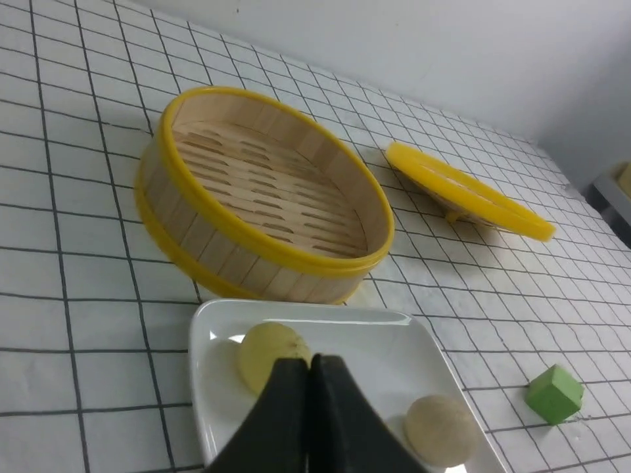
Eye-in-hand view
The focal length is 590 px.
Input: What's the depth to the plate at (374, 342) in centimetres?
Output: 50.2 cm
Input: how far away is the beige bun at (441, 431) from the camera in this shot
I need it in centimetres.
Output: 41.8 cm
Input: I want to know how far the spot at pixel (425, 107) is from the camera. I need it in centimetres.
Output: 108.4 cm
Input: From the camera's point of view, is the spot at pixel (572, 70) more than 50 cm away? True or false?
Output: true
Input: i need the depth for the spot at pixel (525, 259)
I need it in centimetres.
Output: 83.5 cm
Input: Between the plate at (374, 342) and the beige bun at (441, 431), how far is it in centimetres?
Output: 10.3 cm
